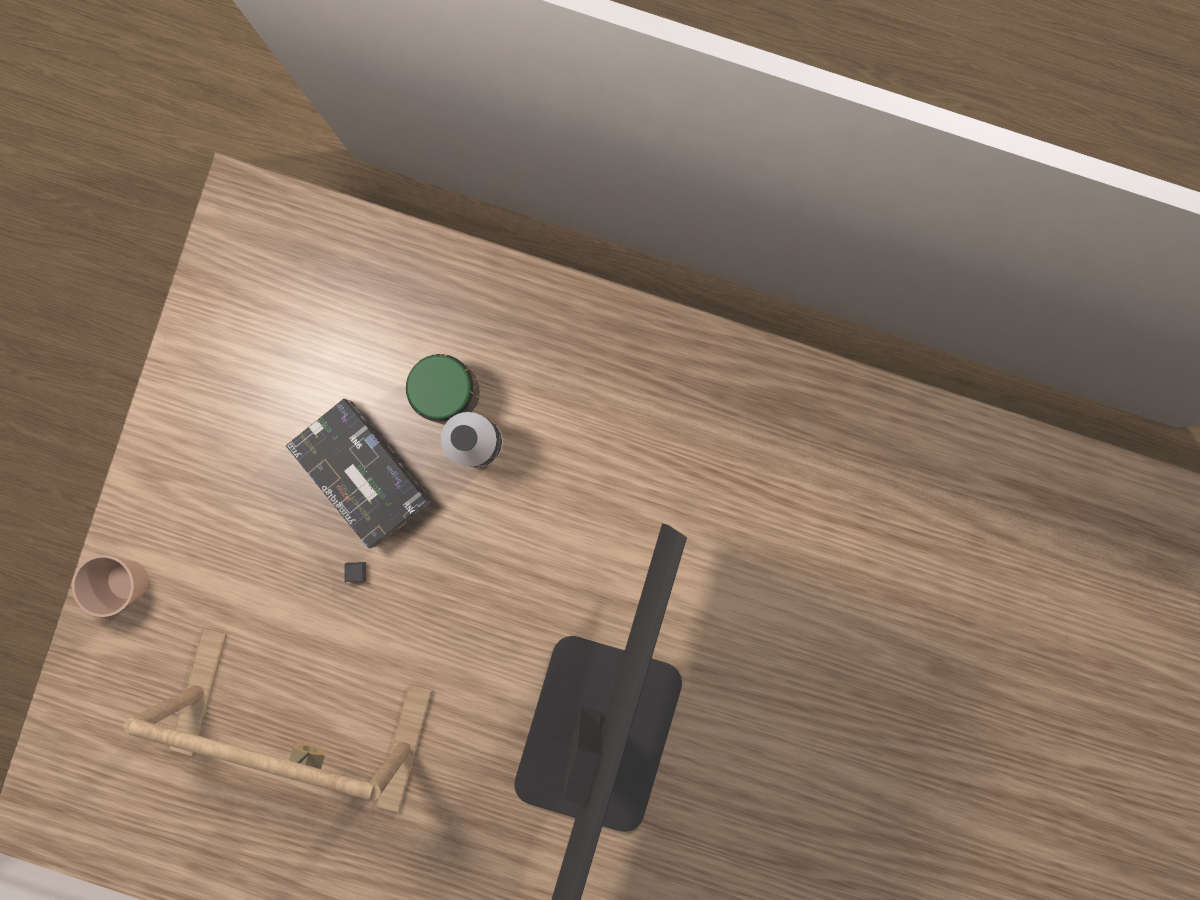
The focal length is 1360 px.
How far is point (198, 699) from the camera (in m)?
1.702
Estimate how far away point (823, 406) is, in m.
1.736
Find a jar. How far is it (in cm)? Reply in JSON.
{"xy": [441, 388], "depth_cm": 162.8}
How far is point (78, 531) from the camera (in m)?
2.477
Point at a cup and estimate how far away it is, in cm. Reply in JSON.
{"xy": [108, 584], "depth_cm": 172.7}
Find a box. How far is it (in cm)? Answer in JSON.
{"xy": [359, 473], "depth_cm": 167.5}
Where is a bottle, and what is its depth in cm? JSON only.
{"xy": [471, 440], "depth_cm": 155.9}
